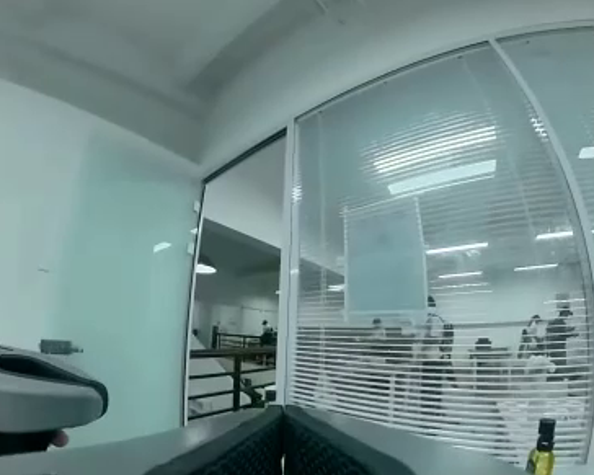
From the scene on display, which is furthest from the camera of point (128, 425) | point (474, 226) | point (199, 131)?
point (199, 131)

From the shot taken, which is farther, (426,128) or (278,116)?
(278,116)

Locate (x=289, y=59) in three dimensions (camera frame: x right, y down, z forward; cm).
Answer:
(-3.7, -132.1, 169.1)

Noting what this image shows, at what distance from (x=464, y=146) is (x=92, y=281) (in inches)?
77.20

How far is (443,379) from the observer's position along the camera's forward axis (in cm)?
62.0

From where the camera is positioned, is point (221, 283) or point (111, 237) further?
point (221, 283)

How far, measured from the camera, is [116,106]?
1653mm

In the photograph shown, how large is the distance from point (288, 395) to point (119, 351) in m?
1.12

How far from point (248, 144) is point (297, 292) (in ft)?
3.58

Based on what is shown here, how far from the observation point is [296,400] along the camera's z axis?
88.2 centimetres

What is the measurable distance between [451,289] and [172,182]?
1.88 metres

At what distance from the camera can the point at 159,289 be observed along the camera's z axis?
1.50m

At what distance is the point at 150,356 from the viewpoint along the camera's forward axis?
133.6 cm

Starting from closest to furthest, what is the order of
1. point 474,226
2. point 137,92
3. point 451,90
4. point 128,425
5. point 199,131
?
point 474,226 → point 451,90 → point 128,425 → point 137,92 → point 199,131

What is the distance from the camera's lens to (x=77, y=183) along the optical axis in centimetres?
125.1

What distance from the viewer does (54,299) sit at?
100.9cm

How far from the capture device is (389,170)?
3.197 ft

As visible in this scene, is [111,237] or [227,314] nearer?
[111,237]

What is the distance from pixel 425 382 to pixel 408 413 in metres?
0.12

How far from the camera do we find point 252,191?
221.0 cm

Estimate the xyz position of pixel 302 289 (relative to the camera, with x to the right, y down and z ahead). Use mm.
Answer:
(26, 226, 1055)

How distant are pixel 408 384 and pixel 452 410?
16.2cm

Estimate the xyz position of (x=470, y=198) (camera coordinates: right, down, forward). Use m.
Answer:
(0.575, -0.148, 0.747)
